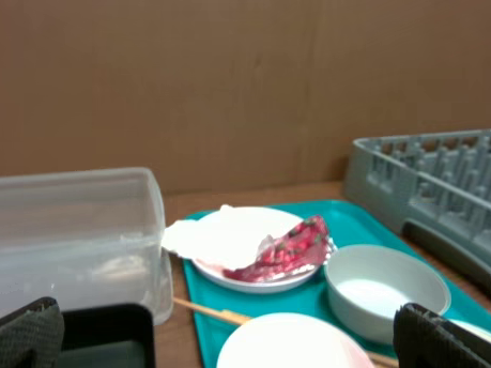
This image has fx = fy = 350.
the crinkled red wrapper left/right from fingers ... right 8 centimeters
